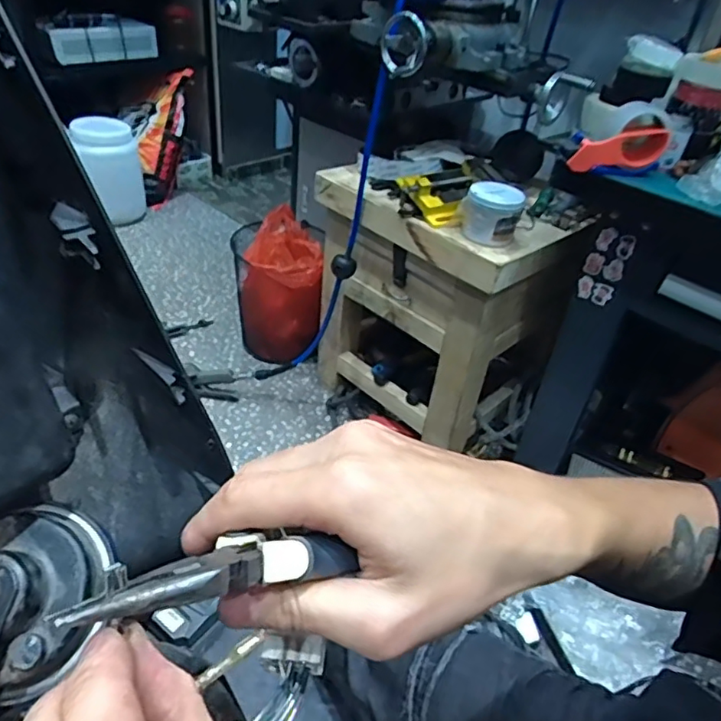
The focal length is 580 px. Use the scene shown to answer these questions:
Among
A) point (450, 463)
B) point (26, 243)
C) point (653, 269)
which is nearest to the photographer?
point (450, 463)

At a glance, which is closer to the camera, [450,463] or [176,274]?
[450,463]

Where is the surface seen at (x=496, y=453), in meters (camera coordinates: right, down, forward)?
(0.337, 0.231, 1.437)

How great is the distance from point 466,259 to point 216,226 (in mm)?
1324

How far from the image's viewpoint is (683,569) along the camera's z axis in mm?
327

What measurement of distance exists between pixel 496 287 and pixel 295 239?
0.648 metres

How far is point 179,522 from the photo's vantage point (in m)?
0.334

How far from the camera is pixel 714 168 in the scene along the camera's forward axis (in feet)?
3.065

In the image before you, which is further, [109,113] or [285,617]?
[109,113]

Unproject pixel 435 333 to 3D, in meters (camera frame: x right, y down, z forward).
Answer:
(0.160, -0.058, 1.228)

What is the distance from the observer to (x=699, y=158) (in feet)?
3.492

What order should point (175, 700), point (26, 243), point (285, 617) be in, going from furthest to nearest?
1. point (26, 243)
2. point (285, 617)
3. point (175, 700)

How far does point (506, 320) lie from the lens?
1.259m

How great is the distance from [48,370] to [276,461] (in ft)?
0.527

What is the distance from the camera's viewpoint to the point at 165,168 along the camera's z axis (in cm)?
210.1

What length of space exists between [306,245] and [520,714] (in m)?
1.181

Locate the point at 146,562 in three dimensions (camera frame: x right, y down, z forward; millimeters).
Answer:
(-123, 116, 332)

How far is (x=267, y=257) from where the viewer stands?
144.5 cm

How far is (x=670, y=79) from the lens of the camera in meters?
1.104

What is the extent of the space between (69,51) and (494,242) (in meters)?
1.449

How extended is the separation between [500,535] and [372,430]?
65 millimetres

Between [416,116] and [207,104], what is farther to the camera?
[207,104]

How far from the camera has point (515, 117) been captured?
157.2cm
